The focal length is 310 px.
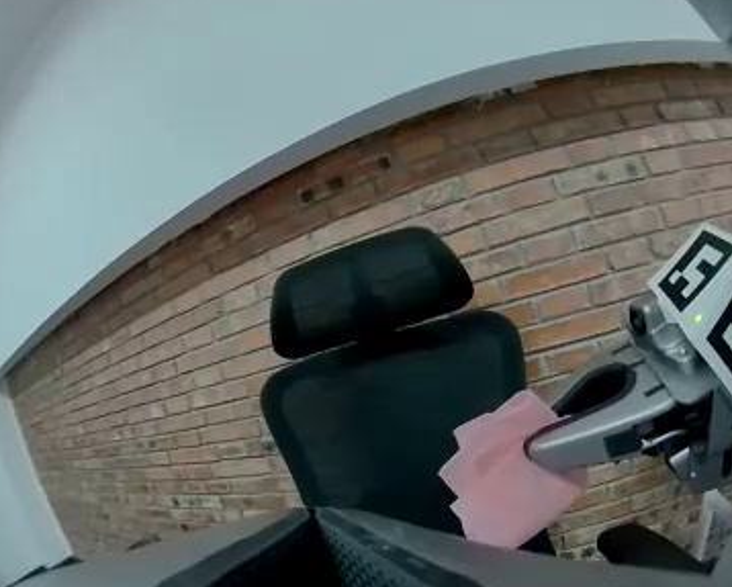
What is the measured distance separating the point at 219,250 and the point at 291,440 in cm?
56.1

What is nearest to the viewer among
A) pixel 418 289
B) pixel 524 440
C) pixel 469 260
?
pixel 524 440

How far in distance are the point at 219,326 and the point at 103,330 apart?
0.561 meters

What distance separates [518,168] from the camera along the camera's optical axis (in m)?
0.724

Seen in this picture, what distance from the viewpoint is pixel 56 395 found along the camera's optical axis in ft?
3.130

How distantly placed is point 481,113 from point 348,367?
686 millimetres

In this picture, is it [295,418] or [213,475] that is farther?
[213,475]

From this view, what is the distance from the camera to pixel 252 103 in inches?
25.57

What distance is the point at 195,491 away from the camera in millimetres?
827

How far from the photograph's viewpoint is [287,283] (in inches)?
22.74

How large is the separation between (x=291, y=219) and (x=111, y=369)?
0.892 m

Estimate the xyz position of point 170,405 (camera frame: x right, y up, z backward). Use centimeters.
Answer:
(-65.0, -36.4, -84.3)

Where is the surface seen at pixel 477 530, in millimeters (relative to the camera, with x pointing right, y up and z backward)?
(91, -167, -183)

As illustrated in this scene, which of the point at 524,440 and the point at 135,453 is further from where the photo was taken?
the point at 135,453

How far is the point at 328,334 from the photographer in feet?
1.861

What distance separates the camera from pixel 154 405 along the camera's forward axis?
852 millimetres

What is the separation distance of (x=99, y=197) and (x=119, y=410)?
790 mm

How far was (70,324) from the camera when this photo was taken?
3.022 feet

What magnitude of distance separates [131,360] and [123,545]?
1.063 metres

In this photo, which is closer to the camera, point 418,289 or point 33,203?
point 418,289

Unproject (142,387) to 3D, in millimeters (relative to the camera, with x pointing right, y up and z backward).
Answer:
(-783, -310, -860)

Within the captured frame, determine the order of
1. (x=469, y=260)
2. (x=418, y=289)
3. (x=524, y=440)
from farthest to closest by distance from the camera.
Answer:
(x=469, y=260) > (x=418, y=289) > (x=524, y=440)

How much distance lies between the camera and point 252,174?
2.227 feet
